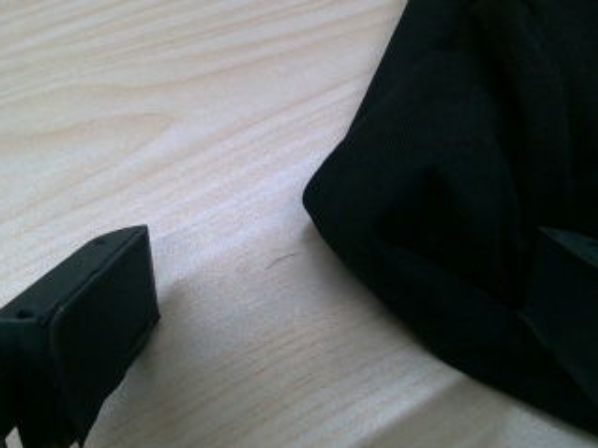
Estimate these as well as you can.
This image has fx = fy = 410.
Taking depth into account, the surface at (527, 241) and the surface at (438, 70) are 0.053 meters apart.
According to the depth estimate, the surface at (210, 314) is 0.102 meters from the camera.
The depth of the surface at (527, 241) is 0.096 meters.
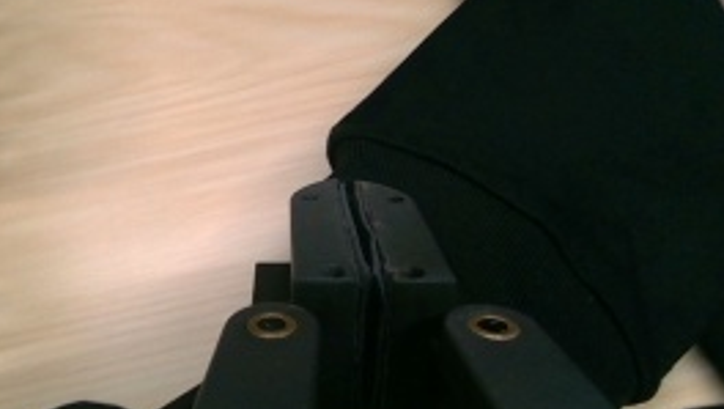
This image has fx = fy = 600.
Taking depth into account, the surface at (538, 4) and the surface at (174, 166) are 0.147 meters apart.
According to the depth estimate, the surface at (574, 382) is 0.066 meters from the camera.
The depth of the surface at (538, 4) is 0.225 meters.
